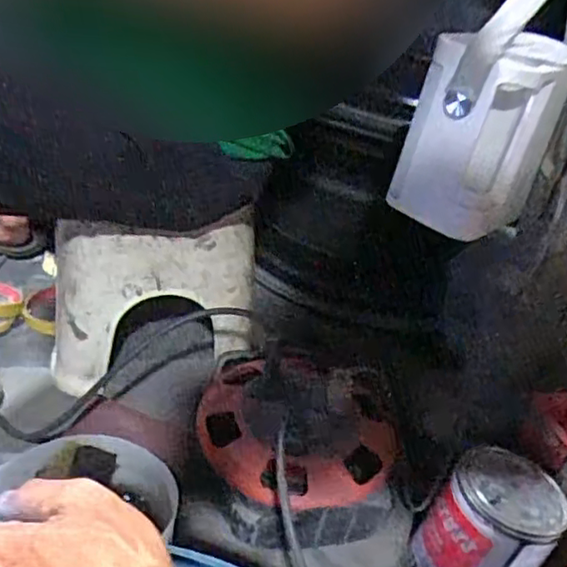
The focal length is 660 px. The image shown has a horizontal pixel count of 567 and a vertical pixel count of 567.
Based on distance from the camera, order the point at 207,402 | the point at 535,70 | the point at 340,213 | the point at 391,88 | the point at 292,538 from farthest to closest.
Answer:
the point at 340,213, the point at 391,88, the point at 207,402, the point at 292,538, the point at 535,70

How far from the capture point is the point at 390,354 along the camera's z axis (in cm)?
96.2

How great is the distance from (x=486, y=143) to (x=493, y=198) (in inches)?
2.14

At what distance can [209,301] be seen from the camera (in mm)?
752

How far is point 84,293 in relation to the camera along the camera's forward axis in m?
0.711

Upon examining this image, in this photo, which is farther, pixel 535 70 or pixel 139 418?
pixel 139 418

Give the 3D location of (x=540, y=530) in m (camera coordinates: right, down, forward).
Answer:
(0.220, 0.212, 0.567)

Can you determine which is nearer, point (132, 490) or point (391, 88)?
point (132, 490)

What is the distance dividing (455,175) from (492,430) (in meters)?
0.281

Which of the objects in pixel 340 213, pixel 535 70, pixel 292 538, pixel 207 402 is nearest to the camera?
pixel 535 70

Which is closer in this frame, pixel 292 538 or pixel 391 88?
pixel 292 538

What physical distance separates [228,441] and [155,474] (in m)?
0.078

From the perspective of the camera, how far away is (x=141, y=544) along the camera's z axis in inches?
11.28

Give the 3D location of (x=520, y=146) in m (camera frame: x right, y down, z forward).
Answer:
(0.211, -0.122, 0.594)

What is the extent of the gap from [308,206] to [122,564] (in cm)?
66.6

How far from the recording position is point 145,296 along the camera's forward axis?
0.717 metres

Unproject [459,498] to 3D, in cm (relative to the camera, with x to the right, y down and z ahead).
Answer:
(15.7, 19.1, 58.9)

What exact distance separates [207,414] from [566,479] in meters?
0.345

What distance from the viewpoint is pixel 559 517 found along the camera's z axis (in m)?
0.579

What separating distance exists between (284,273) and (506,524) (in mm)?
504

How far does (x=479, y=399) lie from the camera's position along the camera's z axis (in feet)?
2.281

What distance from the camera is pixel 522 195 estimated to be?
0.641 m

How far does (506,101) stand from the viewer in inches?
22.05
